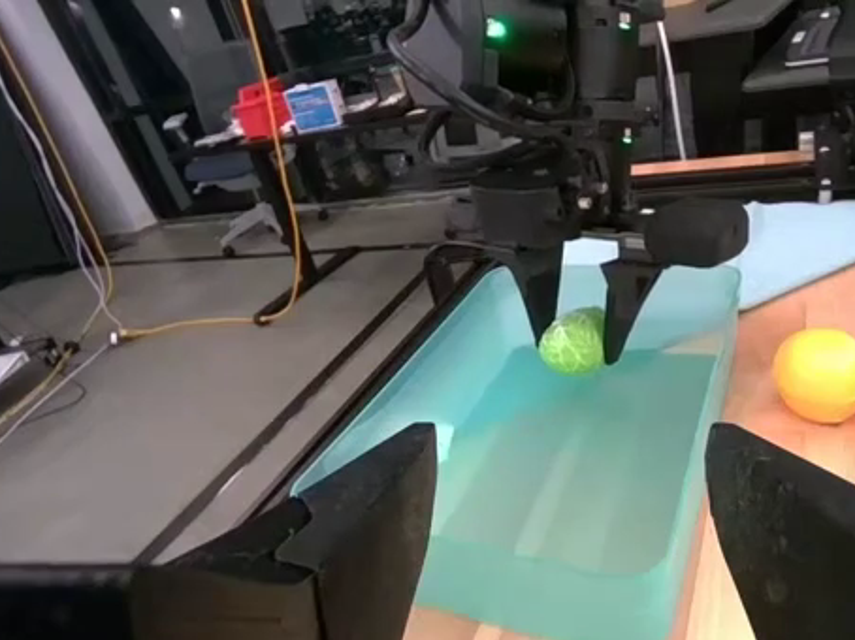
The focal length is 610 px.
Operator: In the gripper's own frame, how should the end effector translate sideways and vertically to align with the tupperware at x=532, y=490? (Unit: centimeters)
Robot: 0.4 left, then 14.8 down
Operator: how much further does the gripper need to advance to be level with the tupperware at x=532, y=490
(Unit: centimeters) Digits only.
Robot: 21.2
